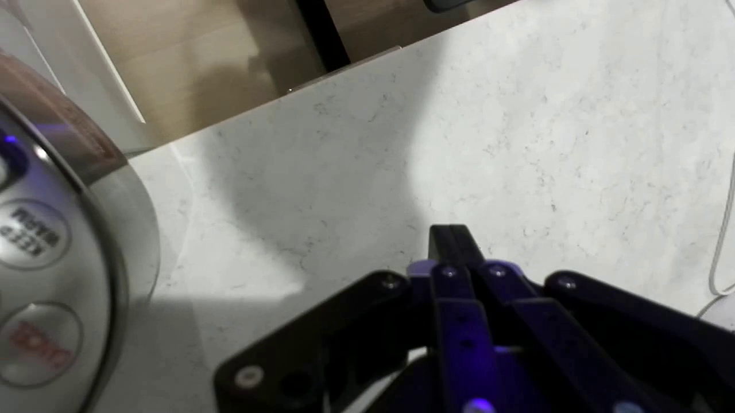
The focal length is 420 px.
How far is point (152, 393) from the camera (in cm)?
29.4
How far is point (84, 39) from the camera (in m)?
0.812
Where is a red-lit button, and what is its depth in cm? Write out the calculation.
Position in the image: (42, 331)
Opposite edges: (40, 304), (40, 384)
Span in pixels = 384 - 304 = 80 px
Real span ≈ 2.1 cm
Distance from the camera = focal length × real span / span in pixels = 420 × 2.1 / 80 = 11.0 cm
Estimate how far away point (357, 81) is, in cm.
31.4
